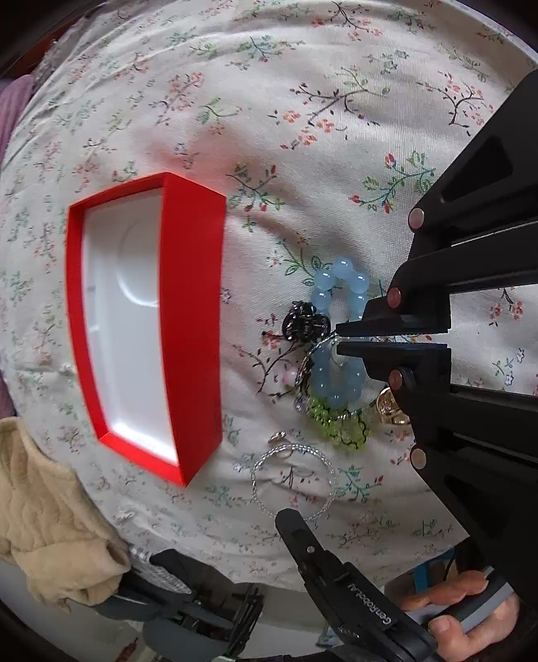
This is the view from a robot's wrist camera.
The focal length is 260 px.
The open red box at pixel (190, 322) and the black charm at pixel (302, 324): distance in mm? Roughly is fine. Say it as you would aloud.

fifty-nine millimetres

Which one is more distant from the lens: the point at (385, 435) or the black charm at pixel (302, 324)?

the point at (385, 435)

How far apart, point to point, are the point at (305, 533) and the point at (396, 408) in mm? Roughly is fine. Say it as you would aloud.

one hundred three millimetres

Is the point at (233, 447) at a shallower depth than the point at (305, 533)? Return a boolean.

false

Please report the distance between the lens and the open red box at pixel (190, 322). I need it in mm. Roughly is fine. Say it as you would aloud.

one hundred twenty-six millimetres

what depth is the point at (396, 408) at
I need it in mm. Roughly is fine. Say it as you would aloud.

one hundred forty-five millimetres

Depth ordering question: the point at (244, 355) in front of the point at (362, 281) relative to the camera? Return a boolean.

false

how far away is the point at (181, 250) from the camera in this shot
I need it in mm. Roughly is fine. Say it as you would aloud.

one hundred eight millimetres

